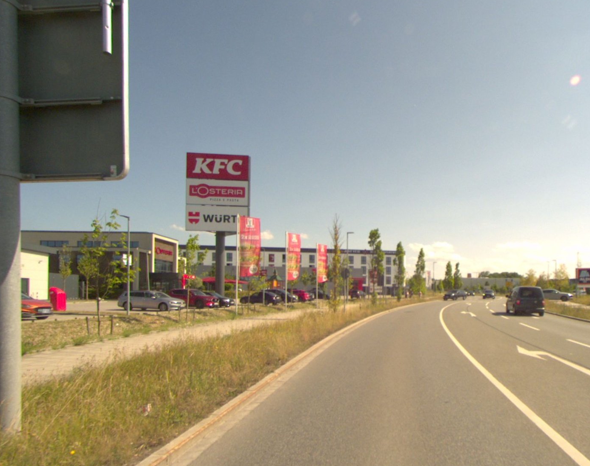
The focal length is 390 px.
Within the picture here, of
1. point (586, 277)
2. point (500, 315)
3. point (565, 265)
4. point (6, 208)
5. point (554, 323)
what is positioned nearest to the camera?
point (6, 208)

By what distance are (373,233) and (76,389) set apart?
84.6 ft

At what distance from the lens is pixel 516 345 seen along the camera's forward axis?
32.1 feet

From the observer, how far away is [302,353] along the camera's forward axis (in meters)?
9.42

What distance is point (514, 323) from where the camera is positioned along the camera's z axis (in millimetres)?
16579

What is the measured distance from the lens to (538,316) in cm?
2029

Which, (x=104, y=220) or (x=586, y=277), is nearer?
(x=104, y=220)

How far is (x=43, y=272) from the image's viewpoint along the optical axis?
47416mm

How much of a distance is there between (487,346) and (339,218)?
1130 cm

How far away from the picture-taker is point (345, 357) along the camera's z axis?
30.6 ft

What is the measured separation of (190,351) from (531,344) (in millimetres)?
9258

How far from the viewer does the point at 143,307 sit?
29.7 meters

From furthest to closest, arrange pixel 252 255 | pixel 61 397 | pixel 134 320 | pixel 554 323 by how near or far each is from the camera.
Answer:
pixel 252 255
pixel 134 320
pixel 554 323
pixel 61 397

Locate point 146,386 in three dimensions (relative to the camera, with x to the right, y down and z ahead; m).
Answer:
(-2.06, 2.22, 5.86)

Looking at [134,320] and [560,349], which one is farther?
[134,320]

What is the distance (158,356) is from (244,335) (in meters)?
3.90

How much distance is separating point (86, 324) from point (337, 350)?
11.6 metres

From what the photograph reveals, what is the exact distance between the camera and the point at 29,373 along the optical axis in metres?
8.26

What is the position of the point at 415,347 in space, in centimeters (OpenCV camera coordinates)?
(339, 320, 1017)

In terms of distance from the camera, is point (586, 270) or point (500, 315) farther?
point (586, 270)

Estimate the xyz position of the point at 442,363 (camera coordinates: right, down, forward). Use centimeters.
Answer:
(329, 286, 789)

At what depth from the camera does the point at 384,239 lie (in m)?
31.0

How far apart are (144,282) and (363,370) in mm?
56189
